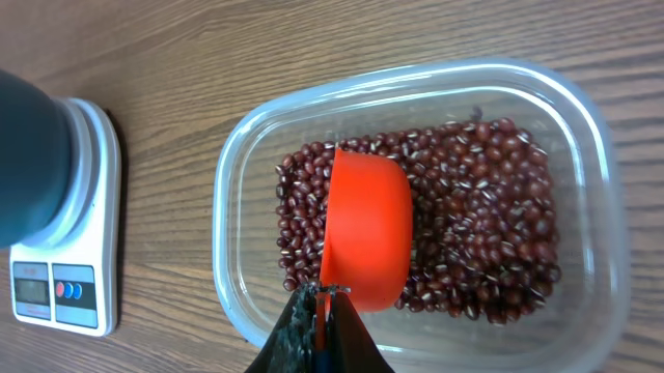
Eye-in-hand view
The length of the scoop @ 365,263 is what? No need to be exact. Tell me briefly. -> I'd put the scoop @ 365,263 at 6 centimetres.
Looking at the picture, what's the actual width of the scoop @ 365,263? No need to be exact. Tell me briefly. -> 3 centimetres or so.
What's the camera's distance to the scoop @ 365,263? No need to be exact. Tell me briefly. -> 12 centimetres or so.
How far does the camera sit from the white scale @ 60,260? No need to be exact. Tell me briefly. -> I'd say 31 centimetres.
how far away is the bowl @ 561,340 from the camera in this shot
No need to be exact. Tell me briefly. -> Around 16 centimetres.
